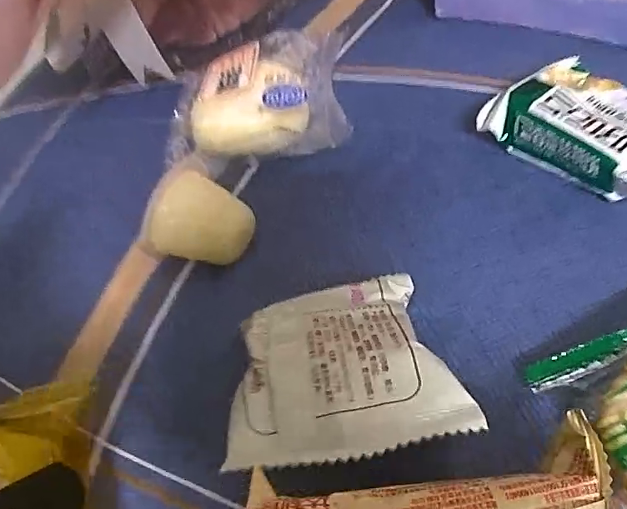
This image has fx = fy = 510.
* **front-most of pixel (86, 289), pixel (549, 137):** pixel (549, 137)
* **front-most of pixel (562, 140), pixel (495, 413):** pixel (495, 413)
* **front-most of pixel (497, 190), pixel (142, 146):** pixel (497, 190)
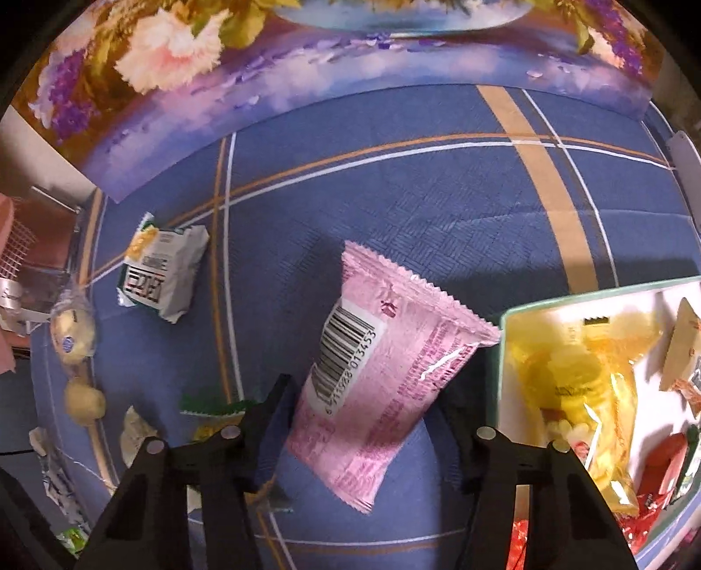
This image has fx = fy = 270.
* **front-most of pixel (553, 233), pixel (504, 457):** pixel (504, 457)
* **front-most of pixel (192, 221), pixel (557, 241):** pixel (557, 241)
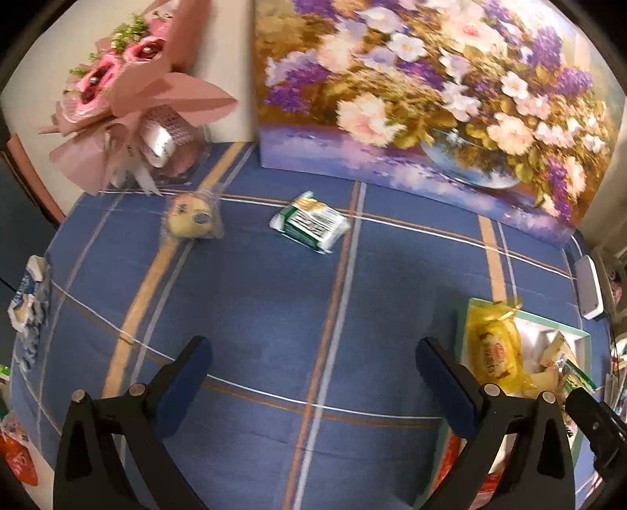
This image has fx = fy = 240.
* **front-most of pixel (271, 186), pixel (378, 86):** pixel (378, 86)
